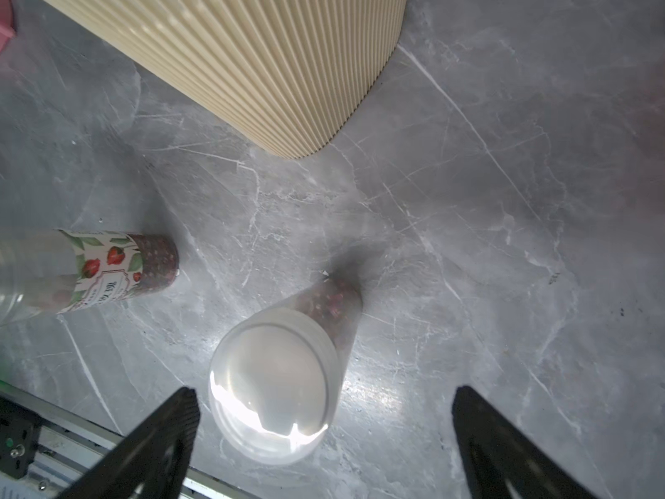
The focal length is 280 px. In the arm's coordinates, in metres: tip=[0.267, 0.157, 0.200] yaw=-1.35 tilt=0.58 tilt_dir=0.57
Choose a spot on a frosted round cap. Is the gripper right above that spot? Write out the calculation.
Frosted round cap: at (275, 366)
Going straight down, the gripper lands at: (331, 375)
Error right in the picture: about -0.023 m
Error up in the picture: about 0.004 m
Picture right, in the arm's axes = (cos(yaw), sin(yaw)) = (cos(-1.35), sin(-1.35)) = (0.219, -0.976)
Picture up, in the arm's axes = (-sin(yaw), cos(yaw)) = (0.976, 0.219)
Move = error right * picture right + error up * picture up = -0.023 * (0.219, -0.976) + 0.004 * (0.976, 0.219) = (-0.001, 0.023) m
Target = tip + move = (0.267, 0.157) + (-0.001, 0.023) = (0.266, 0.180) m
Length of the move = sqrt((-0.001)^2 + 0.023^2) = 0.023 m
Lined up (within 0.02 m)? 0.023 >= 0.02, so no
